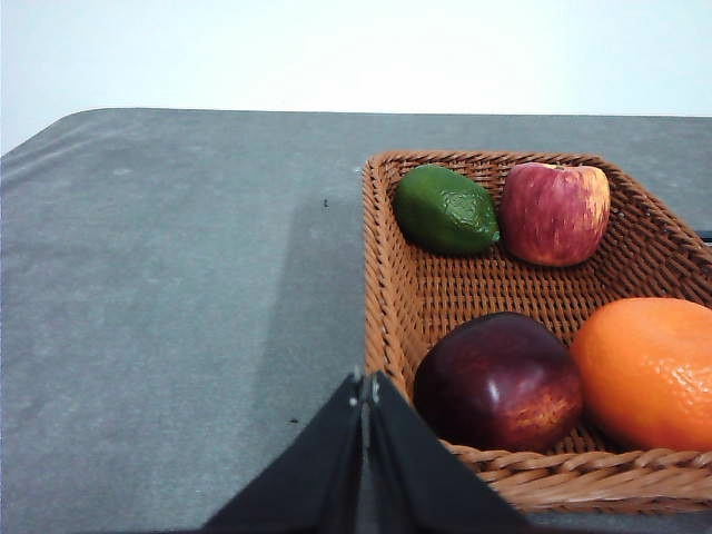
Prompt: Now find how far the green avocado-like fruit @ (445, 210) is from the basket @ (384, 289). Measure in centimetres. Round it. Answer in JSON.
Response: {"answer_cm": 12}

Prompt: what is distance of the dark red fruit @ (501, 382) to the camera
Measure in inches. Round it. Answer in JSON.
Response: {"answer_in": 8}

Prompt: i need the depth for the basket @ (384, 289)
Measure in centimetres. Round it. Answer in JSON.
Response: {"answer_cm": 24}

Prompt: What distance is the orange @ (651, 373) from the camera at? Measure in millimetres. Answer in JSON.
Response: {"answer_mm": 204}

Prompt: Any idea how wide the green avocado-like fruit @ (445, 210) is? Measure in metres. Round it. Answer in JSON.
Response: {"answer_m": 0.06}

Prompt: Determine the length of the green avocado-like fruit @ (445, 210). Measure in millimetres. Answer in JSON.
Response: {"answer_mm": 81}

